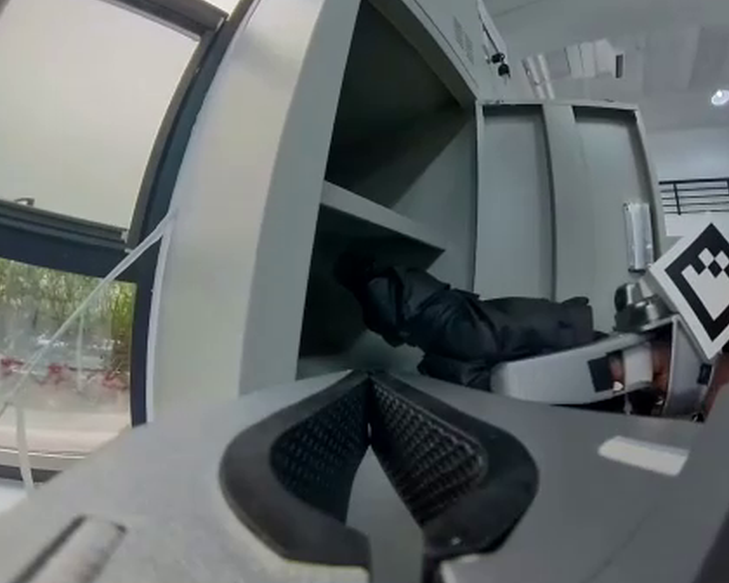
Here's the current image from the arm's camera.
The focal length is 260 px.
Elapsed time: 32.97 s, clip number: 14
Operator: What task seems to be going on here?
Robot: A dark bundled item seems to be getting put into or taken out of an open locker.
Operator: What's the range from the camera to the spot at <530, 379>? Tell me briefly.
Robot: About 14.2 cm.
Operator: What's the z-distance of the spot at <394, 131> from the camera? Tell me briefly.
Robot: About 43.7 cm from the camera.
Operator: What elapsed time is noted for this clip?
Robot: The elapsed time noted is 32.97 s.
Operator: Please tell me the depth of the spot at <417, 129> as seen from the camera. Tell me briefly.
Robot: 39.9 cm.
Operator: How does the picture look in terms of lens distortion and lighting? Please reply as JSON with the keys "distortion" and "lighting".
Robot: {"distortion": "strong wide-angle curving", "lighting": "bright room with a dark locker interior"}
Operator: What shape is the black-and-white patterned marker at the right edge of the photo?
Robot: It is a square, tilted so that it looks like a diamond.
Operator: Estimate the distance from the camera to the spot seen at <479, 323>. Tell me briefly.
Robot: Around 17.8 cm.
